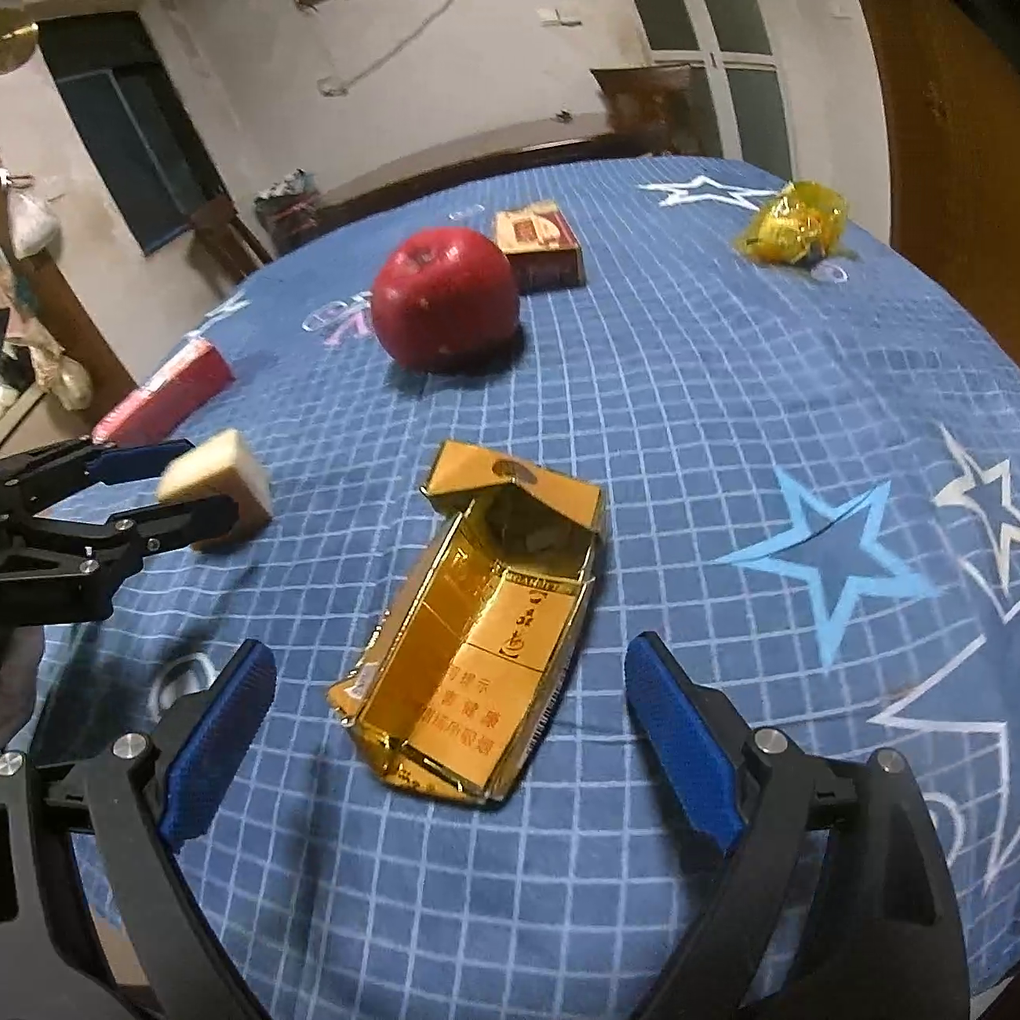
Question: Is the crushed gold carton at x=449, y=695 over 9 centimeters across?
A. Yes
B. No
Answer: B.

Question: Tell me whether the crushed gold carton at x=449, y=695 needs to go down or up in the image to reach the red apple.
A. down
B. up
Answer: B.

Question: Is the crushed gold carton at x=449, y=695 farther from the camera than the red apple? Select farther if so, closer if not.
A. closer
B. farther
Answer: A.

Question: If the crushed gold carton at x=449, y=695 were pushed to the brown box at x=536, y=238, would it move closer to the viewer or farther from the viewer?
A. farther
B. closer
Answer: A.

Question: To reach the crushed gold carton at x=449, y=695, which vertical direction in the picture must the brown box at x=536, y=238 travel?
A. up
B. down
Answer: B.

